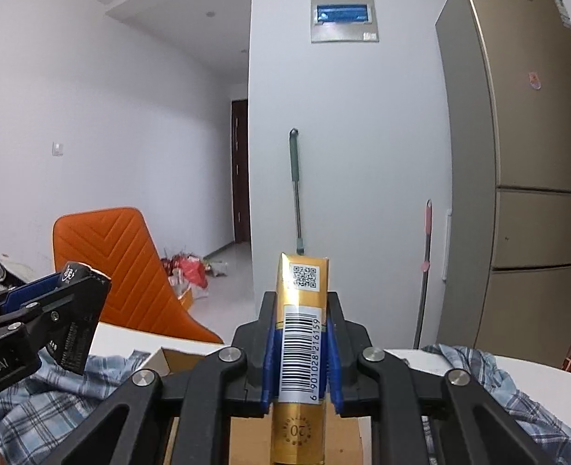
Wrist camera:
How far does the camera sit from point 165,125? [m] 2.55 m.
Guess how far point 440,34 is from the lens. [m] 0.93 m.
Estimate how far point 419,209 lies from point 217,274 in the physical scene. [m] 2.30 m.
Could you tell me how far apart point 365,242 and point 165,125 really are? [m] 2.33 m.
Does the gap between the lens and point 419,209 exceed 0.54 m? Return a boolean. True
Is point 94,281 or point 365,242 the nearer one? Point 94,281.
In this picture, how far from the camera is point 190,307? [m] 2.18 m.
How far back from the lens is point 217,274? [m] 2.97 m.
